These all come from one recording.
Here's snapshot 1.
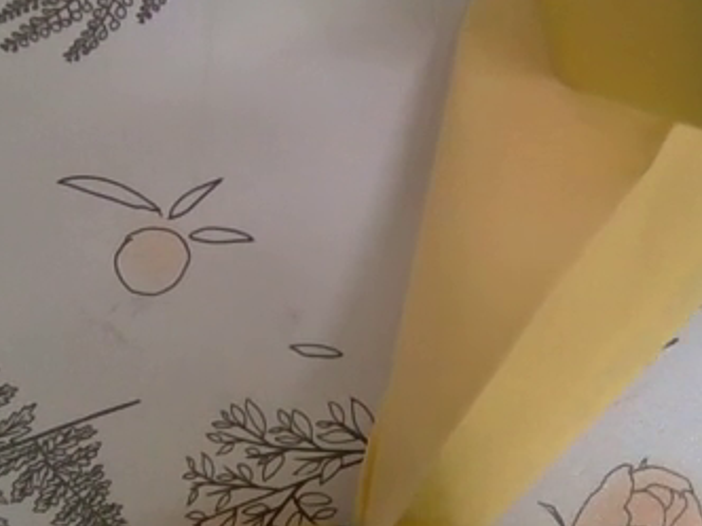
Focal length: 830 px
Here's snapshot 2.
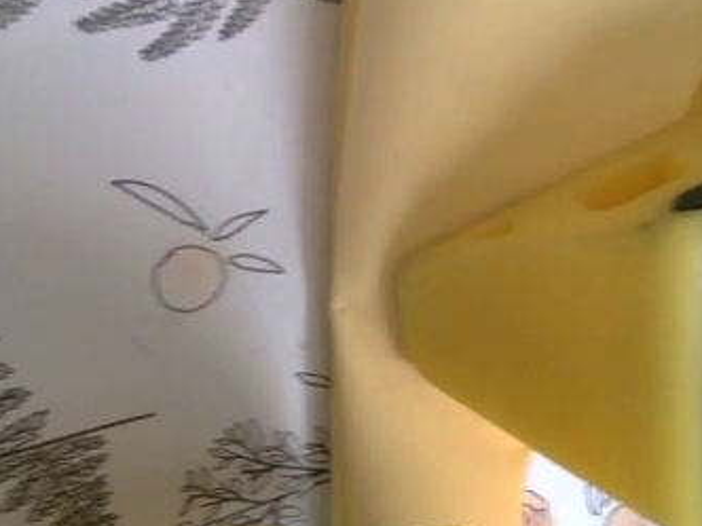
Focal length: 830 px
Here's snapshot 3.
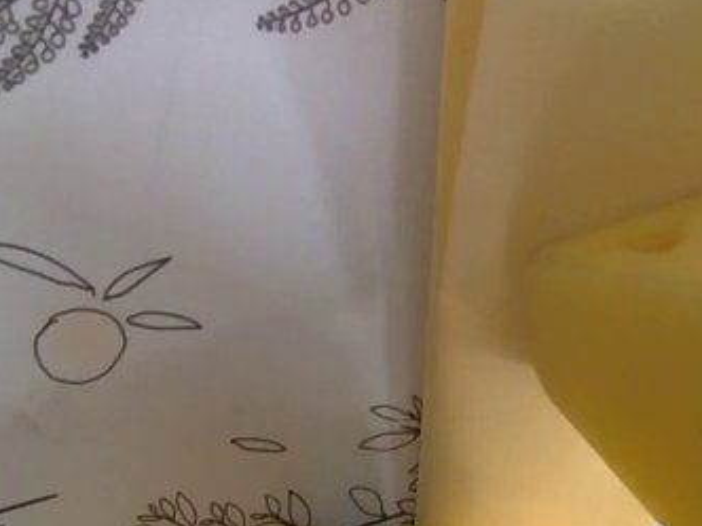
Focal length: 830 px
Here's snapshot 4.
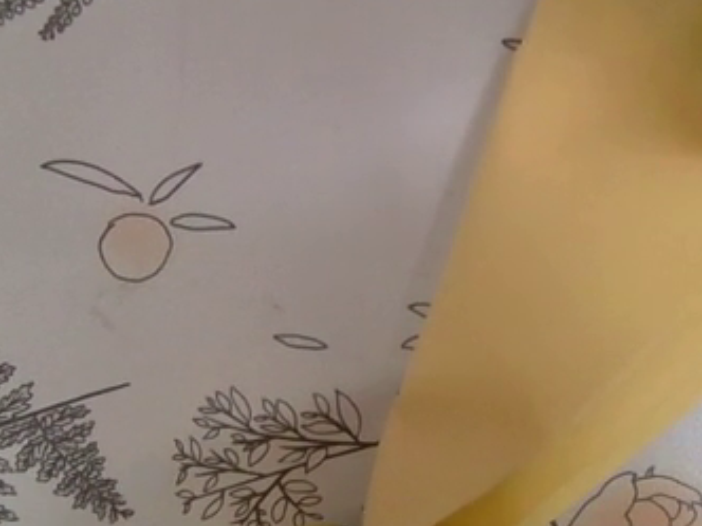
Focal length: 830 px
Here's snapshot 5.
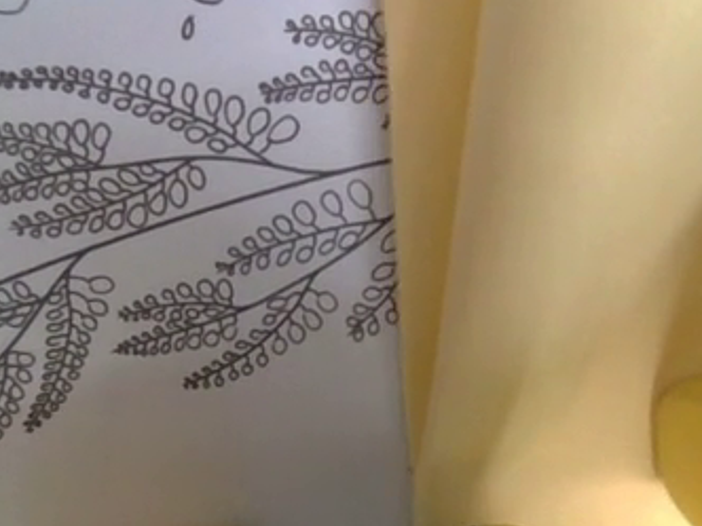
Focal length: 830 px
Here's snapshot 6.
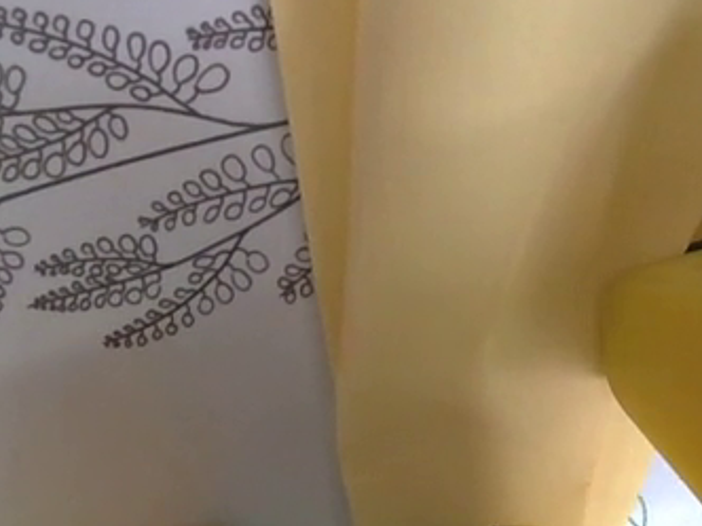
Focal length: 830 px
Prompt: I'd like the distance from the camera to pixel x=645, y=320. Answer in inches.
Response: 3.4

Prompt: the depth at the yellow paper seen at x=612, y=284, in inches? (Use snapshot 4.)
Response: 3.3

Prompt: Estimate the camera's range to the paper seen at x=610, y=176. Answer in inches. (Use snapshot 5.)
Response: 3.5

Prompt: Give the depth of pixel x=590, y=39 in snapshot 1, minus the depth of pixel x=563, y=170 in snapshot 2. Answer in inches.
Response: -0.8

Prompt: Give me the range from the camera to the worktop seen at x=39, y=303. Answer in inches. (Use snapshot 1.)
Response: 3.7

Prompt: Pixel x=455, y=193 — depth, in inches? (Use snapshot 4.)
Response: 3.5

